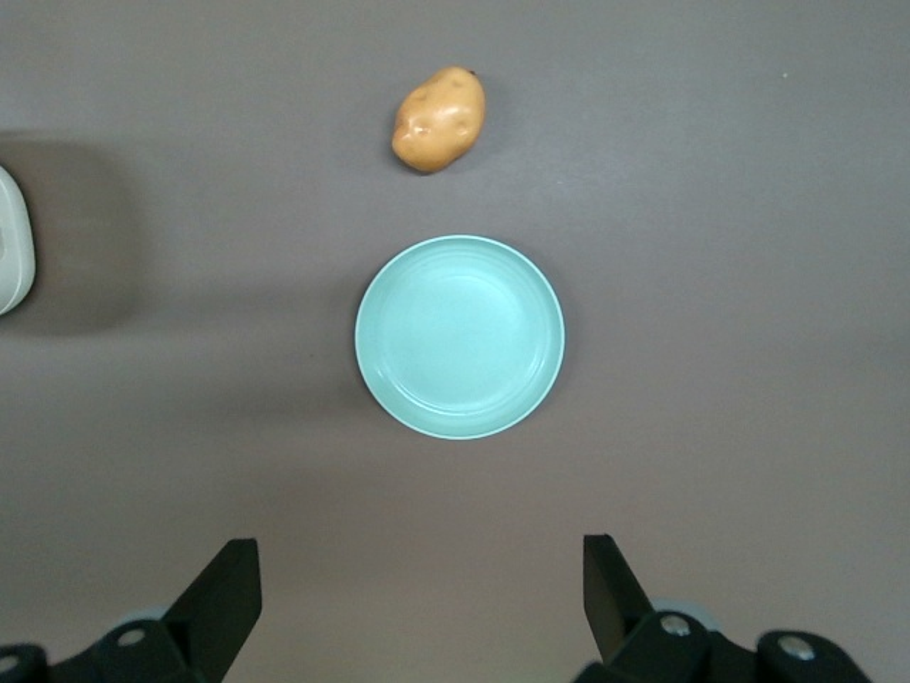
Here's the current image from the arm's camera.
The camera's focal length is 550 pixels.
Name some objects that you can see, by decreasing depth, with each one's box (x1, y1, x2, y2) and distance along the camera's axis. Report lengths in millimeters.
- turquoise plate: [355, 235, 564, 440]; 526 mm
- white plastic object: [0, 166, 36, 314]; 477 mm
- brown potato: [392, 65, 485, 174]; 443 mm

